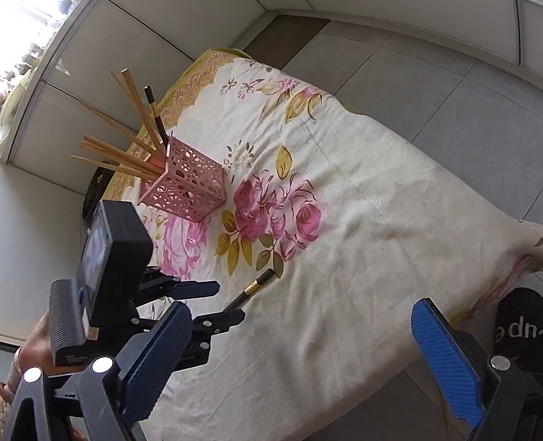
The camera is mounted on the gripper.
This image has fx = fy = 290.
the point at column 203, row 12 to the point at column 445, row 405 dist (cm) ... 150.2
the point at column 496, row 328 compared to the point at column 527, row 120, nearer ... point at column 496, row 328
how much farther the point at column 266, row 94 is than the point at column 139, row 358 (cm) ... 33.7
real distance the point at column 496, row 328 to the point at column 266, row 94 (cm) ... 53.7
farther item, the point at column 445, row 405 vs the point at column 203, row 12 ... point at column 203, row 12
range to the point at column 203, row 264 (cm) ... 38.3
